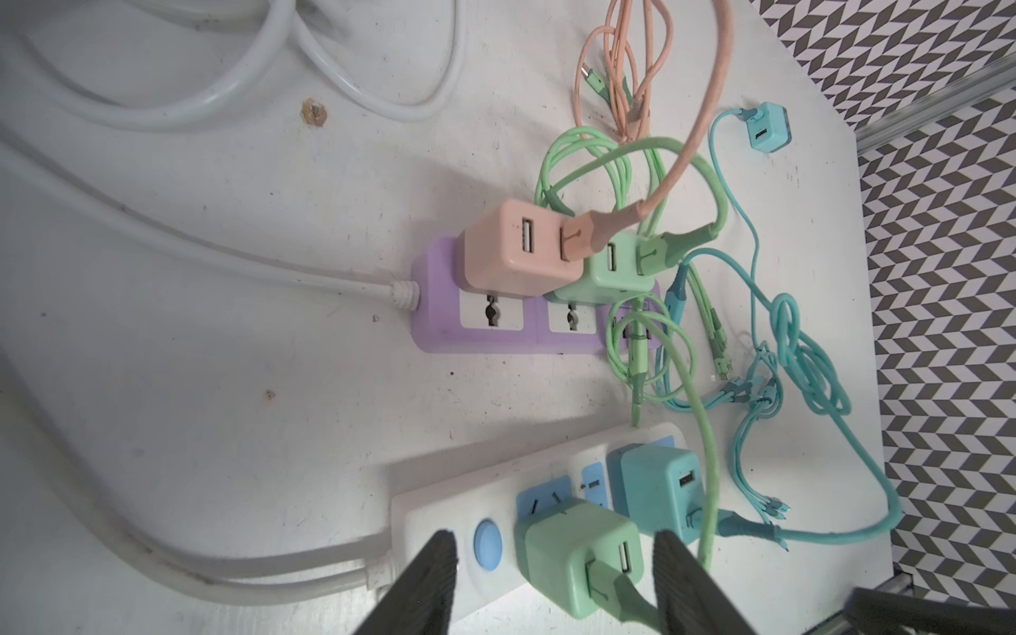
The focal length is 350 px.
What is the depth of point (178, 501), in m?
0.131
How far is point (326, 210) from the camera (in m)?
0.167
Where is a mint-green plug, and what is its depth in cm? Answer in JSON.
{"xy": [577, 555], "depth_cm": 14.1}
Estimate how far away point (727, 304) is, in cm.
35.9
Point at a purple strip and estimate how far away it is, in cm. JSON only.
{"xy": [479, 336], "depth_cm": 17.2}
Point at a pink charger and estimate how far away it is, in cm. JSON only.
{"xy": [517, 253], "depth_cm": 13.6}
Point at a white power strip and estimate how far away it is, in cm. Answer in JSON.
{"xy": [441, 496], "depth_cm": 16.0}
